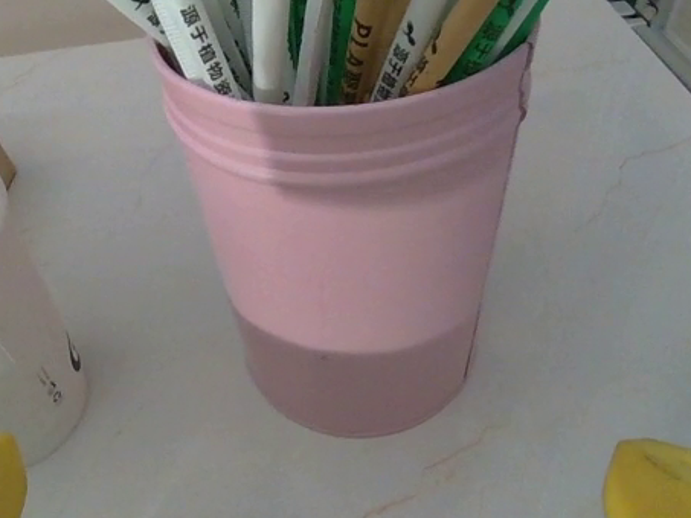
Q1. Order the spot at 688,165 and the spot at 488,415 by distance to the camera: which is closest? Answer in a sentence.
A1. The spot at 488,415 is nearer the lens.

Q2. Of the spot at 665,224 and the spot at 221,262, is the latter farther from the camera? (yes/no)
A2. No.

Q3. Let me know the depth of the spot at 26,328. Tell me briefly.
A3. 0.202 m or so.

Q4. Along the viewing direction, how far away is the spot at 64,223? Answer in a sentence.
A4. The spot at 64,223 sits about 0.335 m away.

